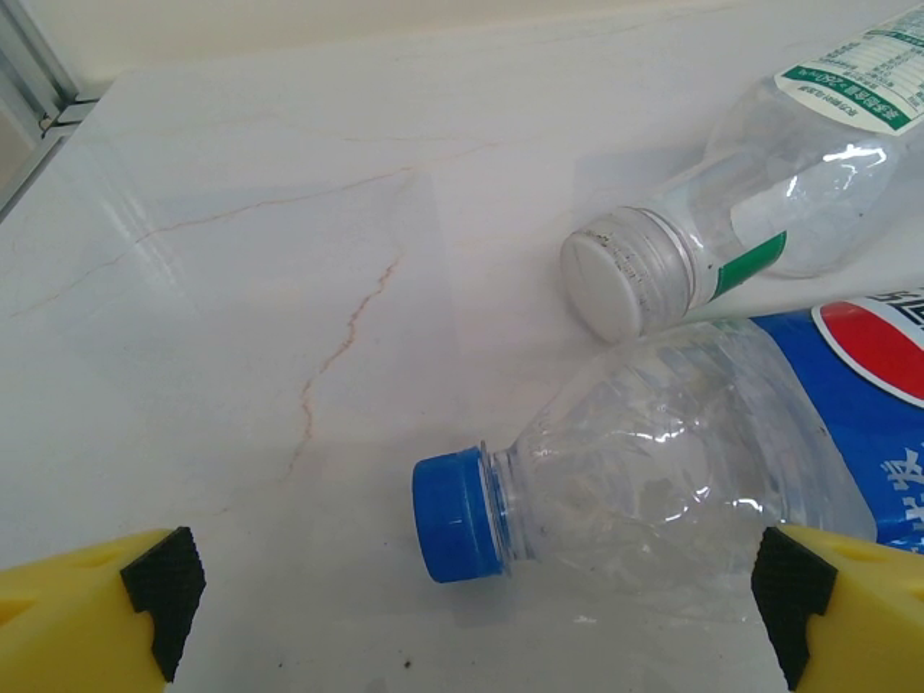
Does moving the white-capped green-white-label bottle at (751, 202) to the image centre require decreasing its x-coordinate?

Yes

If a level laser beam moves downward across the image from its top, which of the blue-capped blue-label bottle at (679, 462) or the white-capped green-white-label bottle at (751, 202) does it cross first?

The white-capped green-white-label bottle

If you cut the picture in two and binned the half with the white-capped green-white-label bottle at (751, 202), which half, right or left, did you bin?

Right

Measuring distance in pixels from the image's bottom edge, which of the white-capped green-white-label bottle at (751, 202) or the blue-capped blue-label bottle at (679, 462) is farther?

The white-capped green-white-label bottle

